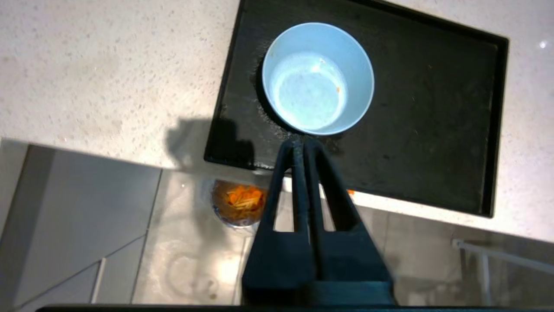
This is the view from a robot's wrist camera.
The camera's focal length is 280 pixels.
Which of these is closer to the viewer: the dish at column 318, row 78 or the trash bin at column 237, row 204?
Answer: The dish
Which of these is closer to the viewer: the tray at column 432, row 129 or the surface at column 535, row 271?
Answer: The tray at column 432, row 129
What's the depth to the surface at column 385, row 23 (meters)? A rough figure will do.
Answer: 0.36 meters
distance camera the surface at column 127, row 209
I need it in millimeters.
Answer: 755 millimeters
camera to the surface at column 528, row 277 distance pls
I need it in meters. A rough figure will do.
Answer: 1.28 meters
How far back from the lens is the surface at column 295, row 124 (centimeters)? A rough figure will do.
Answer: 33 centimeters
